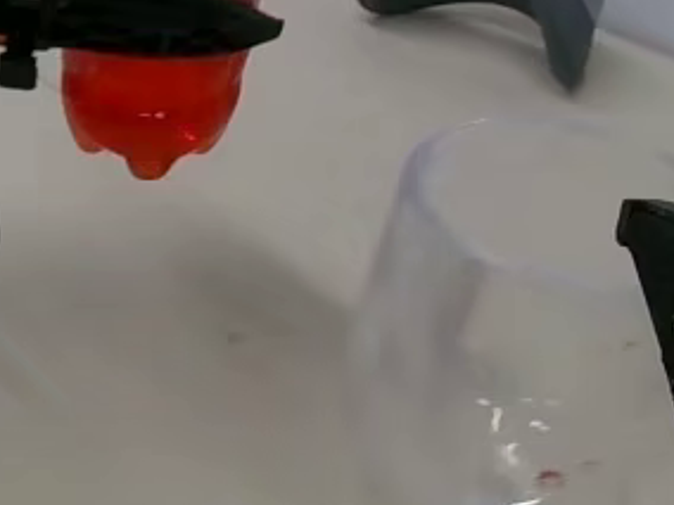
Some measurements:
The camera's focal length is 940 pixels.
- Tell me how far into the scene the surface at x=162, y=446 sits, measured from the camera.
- 34.2 centimetres
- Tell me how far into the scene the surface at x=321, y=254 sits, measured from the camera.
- 44.7 centimetres
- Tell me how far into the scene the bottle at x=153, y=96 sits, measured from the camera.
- 30.9 centimetres
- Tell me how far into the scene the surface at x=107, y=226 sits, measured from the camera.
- 44.1 centimetres
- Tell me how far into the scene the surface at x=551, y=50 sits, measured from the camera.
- 60.4 centimetres
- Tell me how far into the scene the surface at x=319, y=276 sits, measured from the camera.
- 43.4 centimetres
